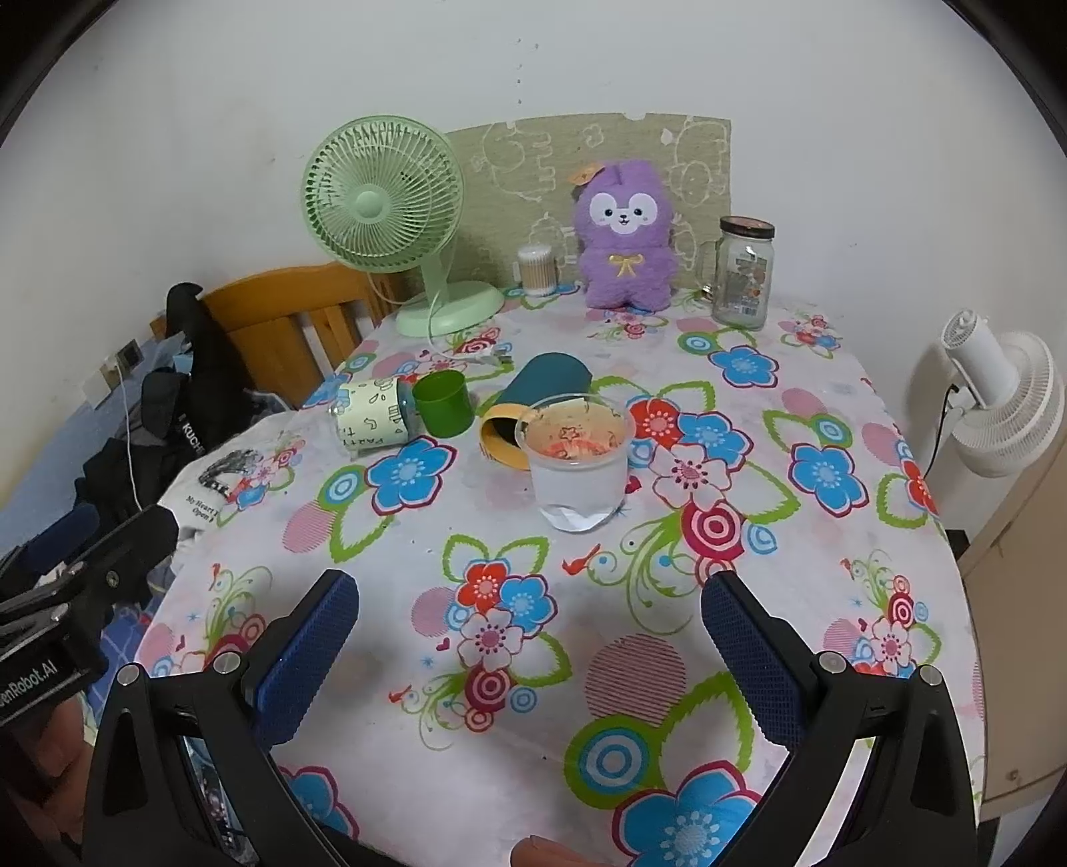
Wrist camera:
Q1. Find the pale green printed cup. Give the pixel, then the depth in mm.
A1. (371, 421), 345 millimeters

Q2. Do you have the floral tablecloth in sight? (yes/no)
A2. Yes

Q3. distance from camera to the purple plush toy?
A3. 472 millimeters

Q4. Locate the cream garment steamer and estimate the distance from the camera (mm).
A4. No cream garment steamer visible

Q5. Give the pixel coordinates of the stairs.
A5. Not in frame

